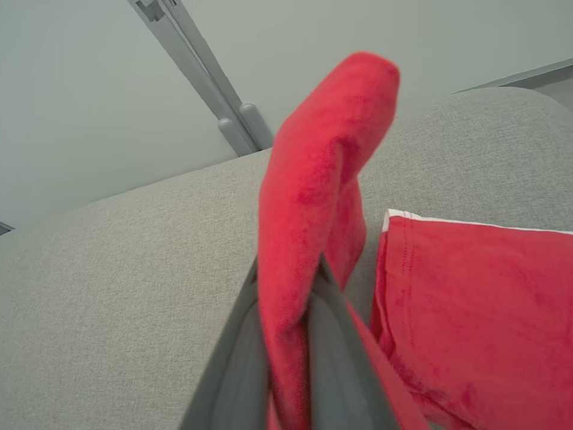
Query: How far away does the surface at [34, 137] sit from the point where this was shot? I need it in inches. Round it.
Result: 27 inches.
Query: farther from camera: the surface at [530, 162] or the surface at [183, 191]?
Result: The surface at [183, 191].
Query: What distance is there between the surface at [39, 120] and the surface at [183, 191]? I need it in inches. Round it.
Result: 21 inches.
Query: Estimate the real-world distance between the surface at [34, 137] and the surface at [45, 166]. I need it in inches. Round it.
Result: 4 inches.
